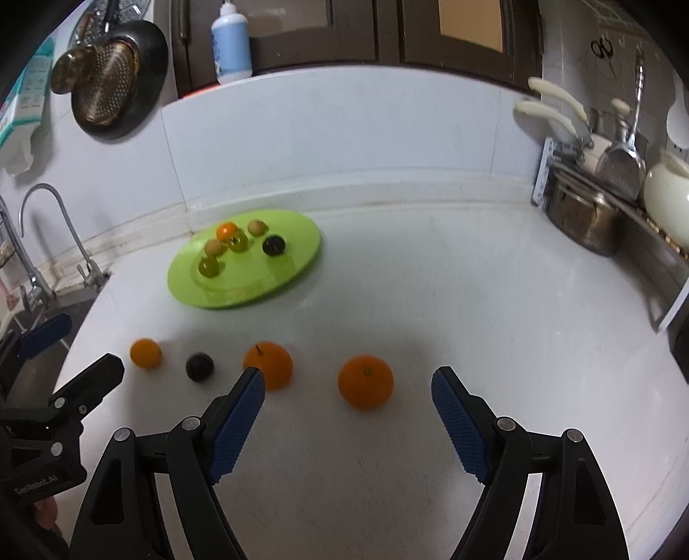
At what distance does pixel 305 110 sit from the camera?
0.33m

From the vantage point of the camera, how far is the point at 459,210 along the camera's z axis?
17.05 inches

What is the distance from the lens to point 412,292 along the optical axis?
0.28 metres

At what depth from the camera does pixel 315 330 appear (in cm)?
25.2

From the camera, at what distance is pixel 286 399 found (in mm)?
200

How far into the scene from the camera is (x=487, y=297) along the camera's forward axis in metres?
0.27

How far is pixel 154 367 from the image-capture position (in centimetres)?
21.9

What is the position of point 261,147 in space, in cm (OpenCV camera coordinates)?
(-13.8, -23.8, 36.0)

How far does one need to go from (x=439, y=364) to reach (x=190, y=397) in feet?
0.74

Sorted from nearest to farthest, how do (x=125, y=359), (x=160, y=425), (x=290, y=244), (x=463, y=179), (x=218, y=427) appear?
(x=218, y=427), (x=160, y=425), (x=125, y=359), (x=290, y=244), (x=463, y=179)

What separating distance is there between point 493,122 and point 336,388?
511mm

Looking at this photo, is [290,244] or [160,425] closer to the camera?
[160,425]

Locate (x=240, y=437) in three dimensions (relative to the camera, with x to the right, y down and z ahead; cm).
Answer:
(-3.8, 5.0, 7.9)

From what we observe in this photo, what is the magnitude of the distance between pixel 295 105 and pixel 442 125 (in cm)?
24.7

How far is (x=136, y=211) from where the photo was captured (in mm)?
375

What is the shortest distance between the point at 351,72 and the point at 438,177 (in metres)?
0.24

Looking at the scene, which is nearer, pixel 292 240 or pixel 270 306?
pixel 270 306
